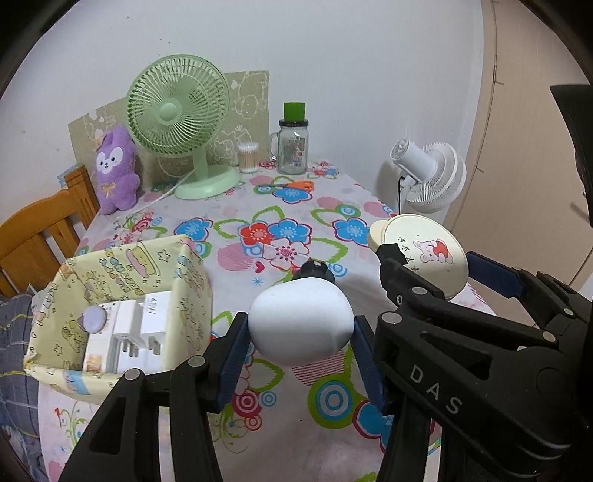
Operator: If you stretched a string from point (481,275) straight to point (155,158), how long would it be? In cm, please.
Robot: 70.9 centimeters
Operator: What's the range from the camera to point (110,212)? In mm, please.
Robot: 434 millimeters
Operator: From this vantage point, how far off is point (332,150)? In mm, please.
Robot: 699 millimeters
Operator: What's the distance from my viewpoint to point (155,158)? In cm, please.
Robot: 49.6 centimeters
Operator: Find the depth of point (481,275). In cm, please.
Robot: 12.5 centimeters
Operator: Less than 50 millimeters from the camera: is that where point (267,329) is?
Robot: no
